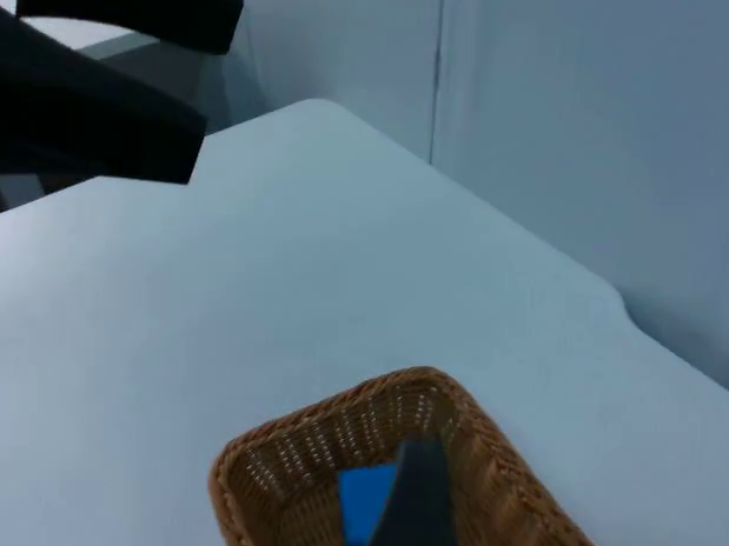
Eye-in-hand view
Work out which of the spot at (97, 271) and the spot at (343, 71) is closer to the camera.
The spot at (97, 271).
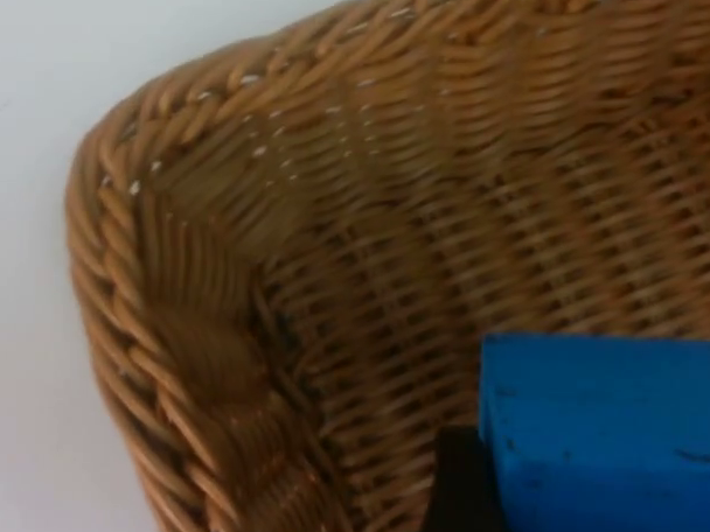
Work out which of the spot at (596, 184) and the spot at (644, 400) is closer to the camera.
The spot at (644, 400).
